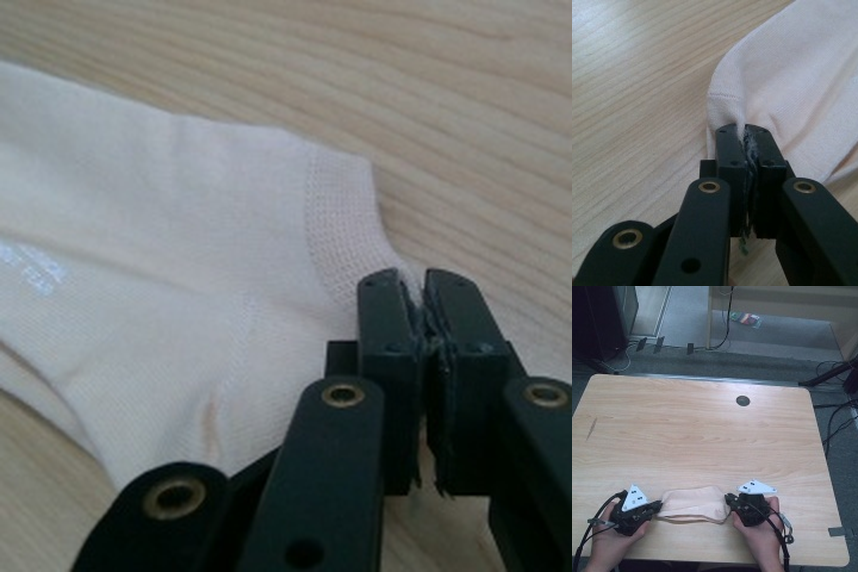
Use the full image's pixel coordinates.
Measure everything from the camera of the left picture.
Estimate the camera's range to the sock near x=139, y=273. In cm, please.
12.7 centimeters from the camera.
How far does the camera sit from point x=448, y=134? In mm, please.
Approximately 142 millimeters.
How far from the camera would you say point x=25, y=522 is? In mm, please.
Looks like 126 millimeters.
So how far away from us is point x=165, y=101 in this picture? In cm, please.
18.2 centimeters.
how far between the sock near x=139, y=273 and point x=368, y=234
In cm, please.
5.4 centimeters
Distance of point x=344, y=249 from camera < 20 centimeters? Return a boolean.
True
